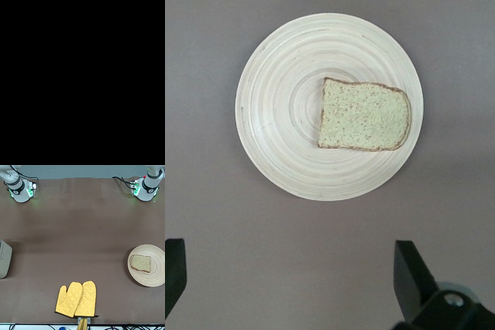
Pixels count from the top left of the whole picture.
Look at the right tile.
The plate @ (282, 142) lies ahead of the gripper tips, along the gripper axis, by 44 centimeters.
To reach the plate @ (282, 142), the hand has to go left.
